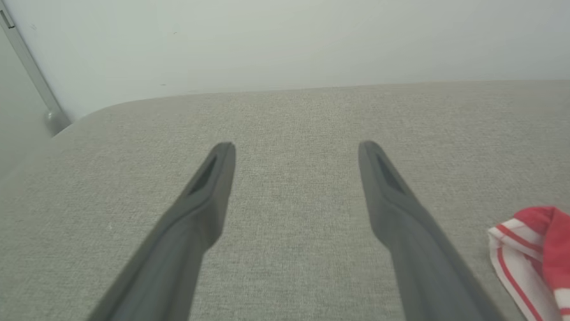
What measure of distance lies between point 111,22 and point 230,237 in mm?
605

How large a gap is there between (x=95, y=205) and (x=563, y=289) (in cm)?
34.1

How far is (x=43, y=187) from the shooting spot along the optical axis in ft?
1.089

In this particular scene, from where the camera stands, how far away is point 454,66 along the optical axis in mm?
581

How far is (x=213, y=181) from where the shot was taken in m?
0.090

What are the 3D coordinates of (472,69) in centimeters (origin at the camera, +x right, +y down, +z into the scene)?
(37.4, -18.0, 58.1)

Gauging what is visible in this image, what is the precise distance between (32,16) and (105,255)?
2.218 feet

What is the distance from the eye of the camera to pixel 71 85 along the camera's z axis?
0.750 m

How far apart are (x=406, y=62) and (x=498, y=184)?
0.416 meters

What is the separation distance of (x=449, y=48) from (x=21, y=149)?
92.0cm

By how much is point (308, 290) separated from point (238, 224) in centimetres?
7.5

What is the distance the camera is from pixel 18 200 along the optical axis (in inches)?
12.78

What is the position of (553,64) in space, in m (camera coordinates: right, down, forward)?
(0.529, -0.188, 0.551)

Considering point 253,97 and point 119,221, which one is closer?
point 119,221

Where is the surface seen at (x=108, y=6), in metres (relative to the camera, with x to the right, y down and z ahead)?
(-0.350, -0.306, 0.610)

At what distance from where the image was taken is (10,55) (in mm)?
660

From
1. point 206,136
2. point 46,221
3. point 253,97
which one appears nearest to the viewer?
point 46,221

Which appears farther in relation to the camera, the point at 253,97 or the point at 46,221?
the point at 253,97

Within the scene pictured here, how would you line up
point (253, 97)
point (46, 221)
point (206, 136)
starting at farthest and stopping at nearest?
point (253, 97), point (206, 136), point (46, 221)

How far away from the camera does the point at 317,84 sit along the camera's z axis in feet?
2.127

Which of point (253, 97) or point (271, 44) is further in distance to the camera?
point (271, 44)

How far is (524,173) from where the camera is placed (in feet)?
0.804

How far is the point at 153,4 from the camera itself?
23.45 inches
